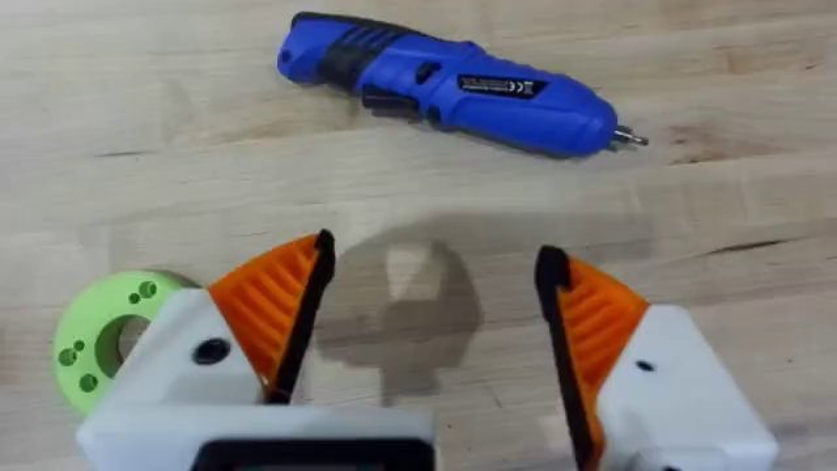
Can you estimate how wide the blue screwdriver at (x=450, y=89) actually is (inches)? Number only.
2.0
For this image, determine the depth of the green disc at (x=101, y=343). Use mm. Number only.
276
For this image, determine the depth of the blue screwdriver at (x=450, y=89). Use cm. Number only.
27.5
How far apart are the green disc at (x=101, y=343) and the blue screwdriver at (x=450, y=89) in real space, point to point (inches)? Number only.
9.8
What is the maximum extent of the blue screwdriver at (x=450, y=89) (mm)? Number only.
204
